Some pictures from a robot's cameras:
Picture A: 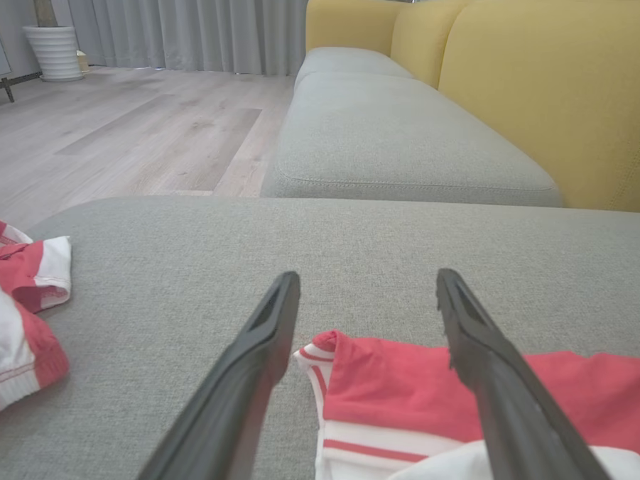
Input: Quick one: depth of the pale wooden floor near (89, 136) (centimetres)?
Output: 176.5 cm
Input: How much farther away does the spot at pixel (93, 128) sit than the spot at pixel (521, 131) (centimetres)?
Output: 107.0 cm
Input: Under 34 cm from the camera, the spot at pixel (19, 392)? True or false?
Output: True
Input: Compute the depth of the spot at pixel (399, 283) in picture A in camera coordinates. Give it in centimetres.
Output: 28.1 cm
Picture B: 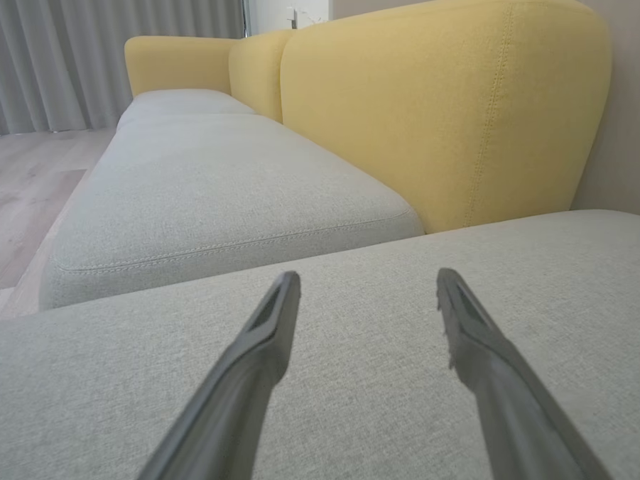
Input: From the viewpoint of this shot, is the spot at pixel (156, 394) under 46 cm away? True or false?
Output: True
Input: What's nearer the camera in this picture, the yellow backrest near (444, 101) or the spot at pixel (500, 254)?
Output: The spot at pixel (500, 254)
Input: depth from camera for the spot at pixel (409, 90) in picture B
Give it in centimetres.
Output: 64.6 cm
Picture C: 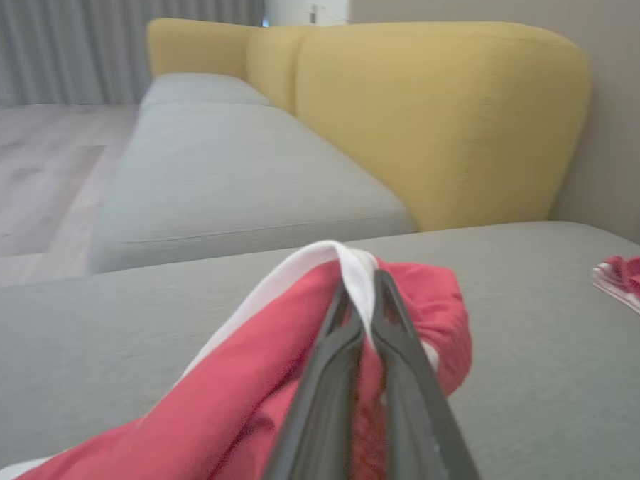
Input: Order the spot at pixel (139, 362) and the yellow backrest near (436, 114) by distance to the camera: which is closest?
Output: The spot at pixel (139, 362)
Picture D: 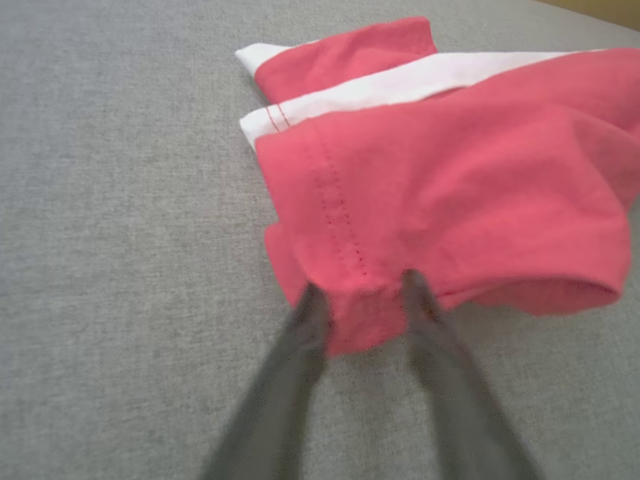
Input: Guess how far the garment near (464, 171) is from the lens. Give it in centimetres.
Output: 9.8 cm
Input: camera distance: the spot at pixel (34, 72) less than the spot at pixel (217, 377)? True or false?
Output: False
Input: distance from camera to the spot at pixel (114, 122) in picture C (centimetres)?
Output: 267.7 cm
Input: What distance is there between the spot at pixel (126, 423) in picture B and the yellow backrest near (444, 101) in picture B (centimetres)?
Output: 58.4 cm
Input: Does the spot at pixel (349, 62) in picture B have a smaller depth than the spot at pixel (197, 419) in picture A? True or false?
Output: False
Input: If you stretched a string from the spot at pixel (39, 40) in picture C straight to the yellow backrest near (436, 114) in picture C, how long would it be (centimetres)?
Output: 357.9 cm
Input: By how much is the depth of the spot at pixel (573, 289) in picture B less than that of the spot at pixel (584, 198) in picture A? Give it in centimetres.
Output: 32.9 cm
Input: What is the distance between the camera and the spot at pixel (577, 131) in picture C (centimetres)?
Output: 64.2 cm
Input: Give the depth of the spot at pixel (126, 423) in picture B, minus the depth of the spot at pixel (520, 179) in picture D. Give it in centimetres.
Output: 9.5 cm
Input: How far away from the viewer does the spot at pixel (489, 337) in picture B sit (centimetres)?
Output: 7.2 cm
